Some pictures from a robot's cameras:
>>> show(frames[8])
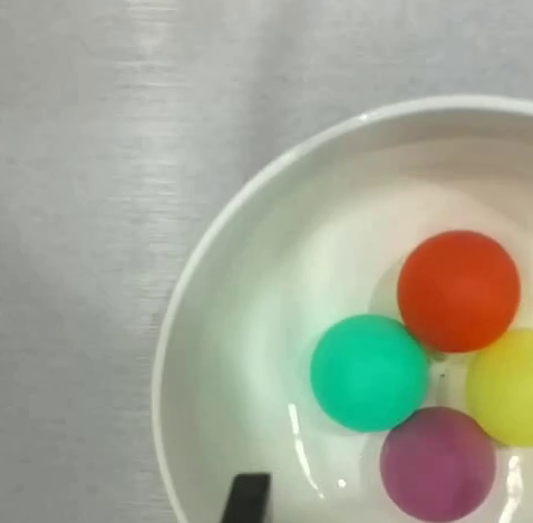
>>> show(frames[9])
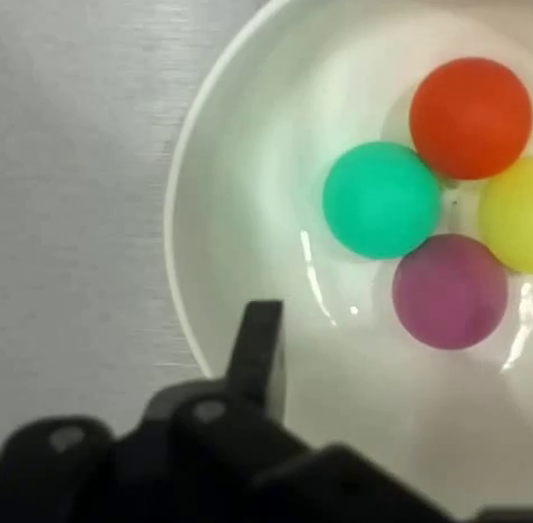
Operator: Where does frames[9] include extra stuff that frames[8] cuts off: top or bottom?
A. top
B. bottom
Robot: B
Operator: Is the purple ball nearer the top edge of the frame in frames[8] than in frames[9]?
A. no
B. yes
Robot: A
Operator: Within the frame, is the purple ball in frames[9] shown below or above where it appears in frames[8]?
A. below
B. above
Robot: B
